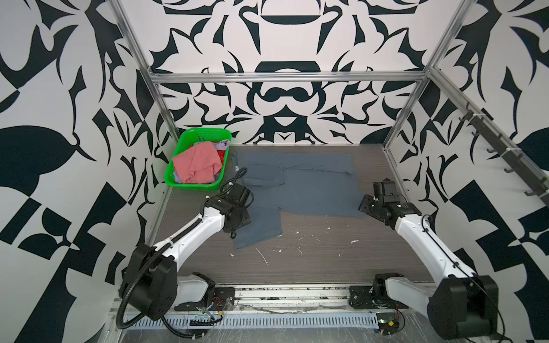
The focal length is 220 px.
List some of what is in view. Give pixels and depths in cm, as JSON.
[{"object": "aluminium frame corner post", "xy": [392, 136], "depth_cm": 120.2}]
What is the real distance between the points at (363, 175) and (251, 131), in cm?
64.5
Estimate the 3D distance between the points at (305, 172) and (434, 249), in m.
0.674
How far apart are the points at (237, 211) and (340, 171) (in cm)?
64.8
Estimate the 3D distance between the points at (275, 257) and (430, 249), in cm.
53.6
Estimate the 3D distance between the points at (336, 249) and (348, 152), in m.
0.587
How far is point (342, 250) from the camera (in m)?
0.865
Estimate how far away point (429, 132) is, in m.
0.955
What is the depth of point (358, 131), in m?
1.210
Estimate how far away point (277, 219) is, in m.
0.955
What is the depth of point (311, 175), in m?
1.105
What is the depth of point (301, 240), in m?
0.890
